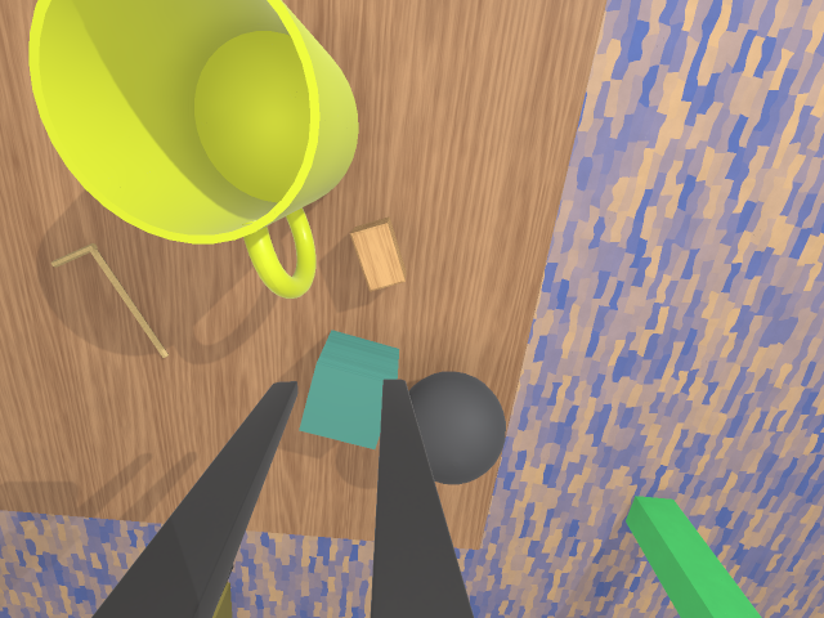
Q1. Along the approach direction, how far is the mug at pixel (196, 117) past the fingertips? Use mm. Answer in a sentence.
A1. The along-axis distance from the fingertips to the mug at pixel (196, 117) works out to 146 millimetres.

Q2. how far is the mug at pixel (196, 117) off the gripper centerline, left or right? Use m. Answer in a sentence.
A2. The horizontal offset in the image from the tool tip to the mug at pixel (196, 117) is 0.089 metres to the left.

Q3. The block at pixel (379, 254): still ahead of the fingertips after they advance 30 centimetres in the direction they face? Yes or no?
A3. no

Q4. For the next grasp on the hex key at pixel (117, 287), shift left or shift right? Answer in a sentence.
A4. With the gripper as reference, the hex key at pixel (117, 287) sits to the left.

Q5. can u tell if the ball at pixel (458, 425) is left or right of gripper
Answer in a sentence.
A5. Relative to my fingers, the ball at pixel (458, 425) is on my right.

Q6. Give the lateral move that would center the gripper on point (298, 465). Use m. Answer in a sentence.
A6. The horizontal offset in the image from the tool tip to point (298, 465) is 0.059 metres to the left.

